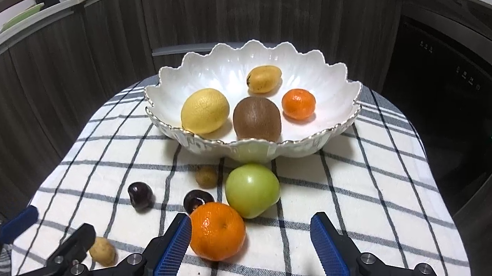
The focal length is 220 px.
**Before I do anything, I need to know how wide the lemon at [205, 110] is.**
About 5.9 centimeters, judging by the image.

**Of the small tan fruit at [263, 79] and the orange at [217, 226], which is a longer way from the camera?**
That would be the small tan fruit.

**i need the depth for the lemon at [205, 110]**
23.5 centimeters, roughly.

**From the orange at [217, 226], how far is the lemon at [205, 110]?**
Approximately 13.7 centimeters.

